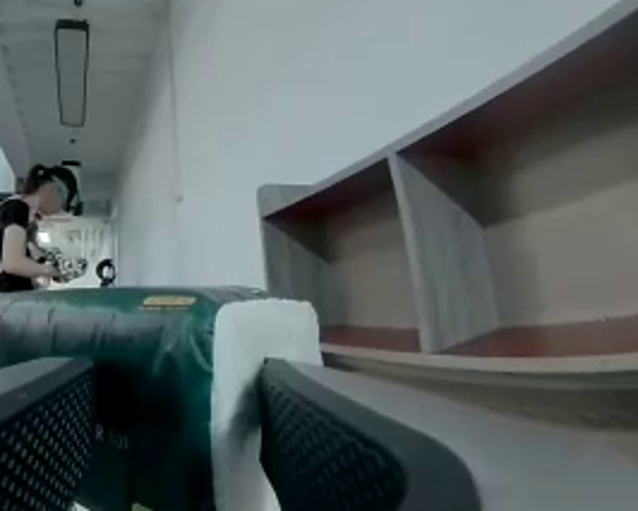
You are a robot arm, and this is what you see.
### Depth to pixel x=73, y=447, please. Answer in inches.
3.0 inches.

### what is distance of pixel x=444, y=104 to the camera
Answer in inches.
18.8 inches.

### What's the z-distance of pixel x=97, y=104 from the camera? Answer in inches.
96.4 inches.

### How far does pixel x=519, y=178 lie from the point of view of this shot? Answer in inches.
16.3 inches.

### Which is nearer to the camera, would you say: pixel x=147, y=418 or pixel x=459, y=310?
Pixel x=147, y=418.

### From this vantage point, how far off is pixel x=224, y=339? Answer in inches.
3.7 inches.

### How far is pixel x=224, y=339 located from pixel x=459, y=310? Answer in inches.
14.1 inches.

